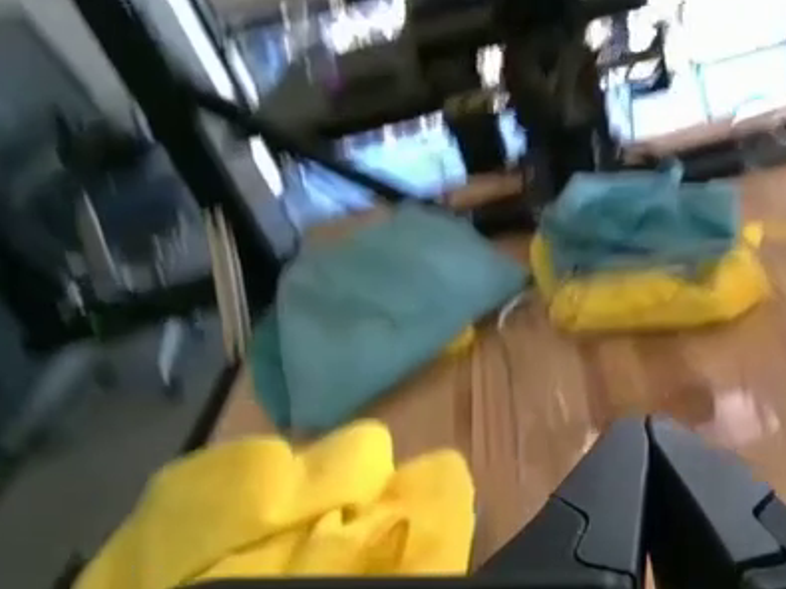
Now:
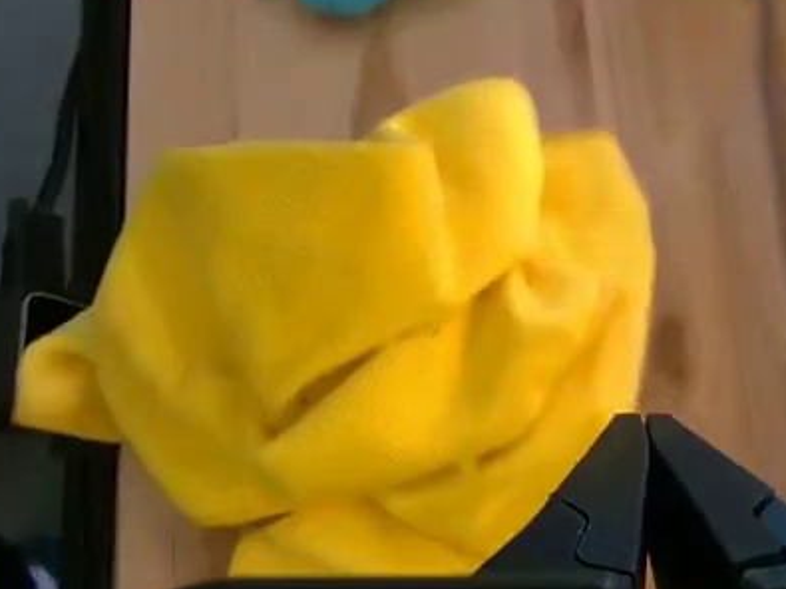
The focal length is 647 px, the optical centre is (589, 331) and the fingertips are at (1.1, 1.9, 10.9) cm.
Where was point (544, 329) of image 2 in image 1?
[337, 536]
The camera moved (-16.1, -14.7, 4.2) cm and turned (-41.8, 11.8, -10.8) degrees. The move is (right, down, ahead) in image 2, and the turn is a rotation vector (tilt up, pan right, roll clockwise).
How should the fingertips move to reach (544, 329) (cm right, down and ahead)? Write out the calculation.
Same point in image 1: (337, 536)
Lens distortion: small
Without the rotation = (337, 536) rotated by (41.8, -11.8, 10.8) degrees = (144, -45)
Disparity in x = 144 - 544 = -400 px
Pixels from centre = 144 - 589 = -445 px
Depth = (focal length * move right - pixels from centre * move ahead) / disparity = (647 * (-16.1) - (-445) * 4.2) / (-400) = (-10416.7 - (-1869)) / (-400) = -8547.7 / (-400) = 21.4 cm
Right of the camera = (x - centre x) * depth / focal length = (544 - 589) * 21.4 / 647 = -1.5 cm
Down from the camera = (y - centre y) * depth / focal length = (329 - 331) * 21.4 / 647 = -0.1 cm
From the fingertips = (right, down, depth) - fingertips = (-1.5, -0.1, 21.4) - (1.1, 1.9, 10.9) = (-2.6, -2.0, 10.5) cm
Would the fingertips close on that exact spot? no
